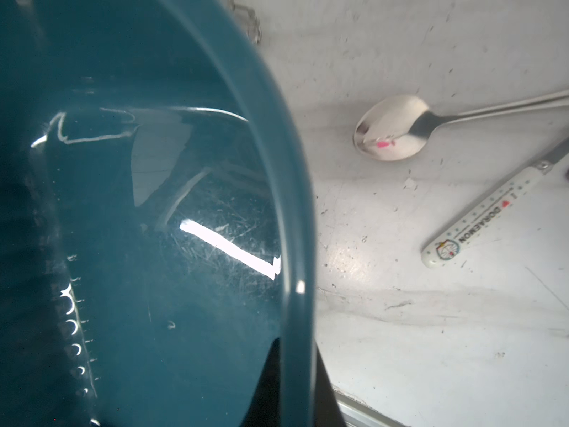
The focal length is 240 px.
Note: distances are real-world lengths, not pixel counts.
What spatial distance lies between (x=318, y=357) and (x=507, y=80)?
17.0cm

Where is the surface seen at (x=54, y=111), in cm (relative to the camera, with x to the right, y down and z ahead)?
(-9.0, -3.7, 9.7)

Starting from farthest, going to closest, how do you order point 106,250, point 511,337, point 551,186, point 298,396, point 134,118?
point 511,337
point 551,186
point 106,250
point 134,118
point 298,396

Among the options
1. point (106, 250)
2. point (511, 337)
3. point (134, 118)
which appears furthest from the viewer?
point (511, 337)

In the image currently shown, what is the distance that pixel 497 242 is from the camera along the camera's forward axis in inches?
6.06

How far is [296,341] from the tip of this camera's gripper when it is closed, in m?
0.037

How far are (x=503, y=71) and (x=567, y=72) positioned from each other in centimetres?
3.1

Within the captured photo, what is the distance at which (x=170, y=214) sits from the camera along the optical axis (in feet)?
0.344

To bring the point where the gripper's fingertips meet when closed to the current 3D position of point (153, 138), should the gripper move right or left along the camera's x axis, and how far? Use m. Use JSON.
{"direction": "left", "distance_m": 0.055}

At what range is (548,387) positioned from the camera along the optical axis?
0.565 ft

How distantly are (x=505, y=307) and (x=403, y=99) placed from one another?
0.155 metres

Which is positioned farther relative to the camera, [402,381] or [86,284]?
[402,381]

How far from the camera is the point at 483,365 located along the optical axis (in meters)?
0.180

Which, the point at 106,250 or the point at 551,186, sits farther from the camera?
the point at 551,186

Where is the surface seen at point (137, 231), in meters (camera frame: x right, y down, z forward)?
(-0.067, 0.008, 0.111)

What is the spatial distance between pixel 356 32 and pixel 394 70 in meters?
0.031

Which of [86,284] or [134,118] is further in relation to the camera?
[86,284]

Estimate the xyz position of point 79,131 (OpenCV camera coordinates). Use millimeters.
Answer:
(-83, -31, 100)

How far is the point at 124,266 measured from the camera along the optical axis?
11.7cm

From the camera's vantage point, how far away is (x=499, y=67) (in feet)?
0.424

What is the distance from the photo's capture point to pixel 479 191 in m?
0.148

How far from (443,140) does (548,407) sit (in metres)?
0.213

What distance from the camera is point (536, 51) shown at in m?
0.124

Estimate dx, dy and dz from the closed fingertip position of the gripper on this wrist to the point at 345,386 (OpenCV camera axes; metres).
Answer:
(0.052, 0.097, 0.121)

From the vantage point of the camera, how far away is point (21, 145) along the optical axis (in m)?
0.104

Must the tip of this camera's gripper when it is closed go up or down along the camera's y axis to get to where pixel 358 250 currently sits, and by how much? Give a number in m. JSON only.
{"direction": "up", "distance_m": 0.025}

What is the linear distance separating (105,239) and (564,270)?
27.1cm
